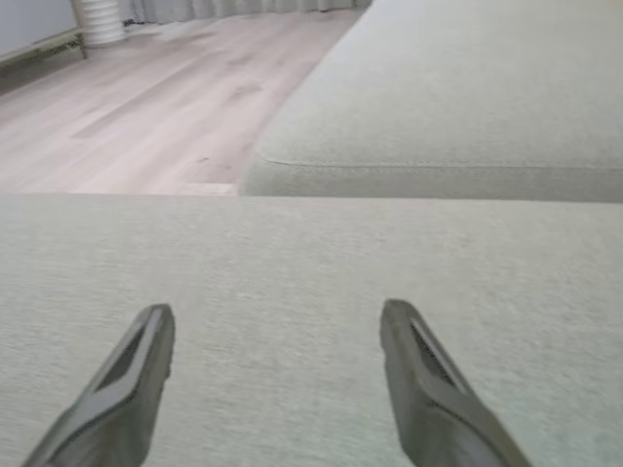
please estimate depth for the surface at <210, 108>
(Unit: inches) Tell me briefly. Around 72.3 inches.
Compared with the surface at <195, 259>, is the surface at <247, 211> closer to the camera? no
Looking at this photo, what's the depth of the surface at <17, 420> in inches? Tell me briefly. The surface at <17, 420> sits about 7.2 inches away.
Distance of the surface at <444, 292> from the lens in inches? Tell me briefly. The surface at <444, 292> sits about 9.2 inches away.
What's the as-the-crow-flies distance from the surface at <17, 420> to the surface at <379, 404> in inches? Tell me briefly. Approximately 5.3 inches.
